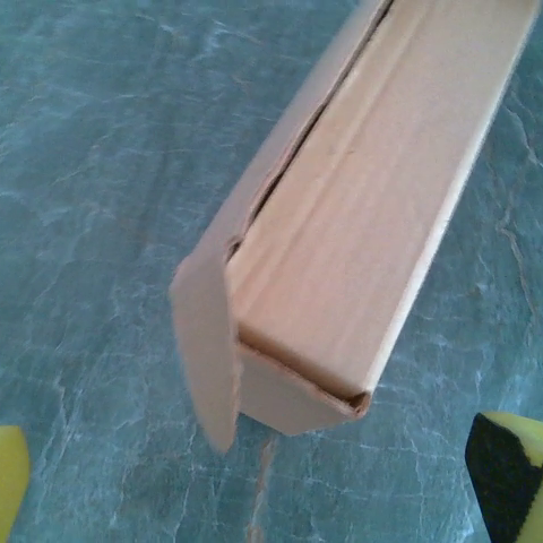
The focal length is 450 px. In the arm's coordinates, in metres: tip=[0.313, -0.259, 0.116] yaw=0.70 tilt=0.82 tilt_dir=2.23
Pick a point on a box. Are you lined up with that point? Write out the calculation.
Box: at (294, 291)
Going straight down, the gripper lands at: (239, 441)
Error right in the picture ≈ 0.010 m
Error up in the picture ≈ 0.028 m
Picture right, in the arm's axes = (cos(yaw), sin(yaw)) = (cos(0.70), sin(0.70)) = (0.765, 0.644)
Picture up, in the arm's axes = (-sin(yaw), cos(yaw)) = (-0.644, 0.765)
Move = error right * picture right + error up * picture up = 0.010 * (0.765, 0.644) + 0.028 * (-0.644, 0.765) = (-0.010, 0.028) m
New position = tip + move = (0.313, -0.259) + (-0.010, 0.028) = (0.303, -0.231) m
Length of the move = sqrt((-0.010)^2 + 0.028^2) = 0.030 m
Lined up (within 0.02 m)? 0.030 >= 0.02, so no
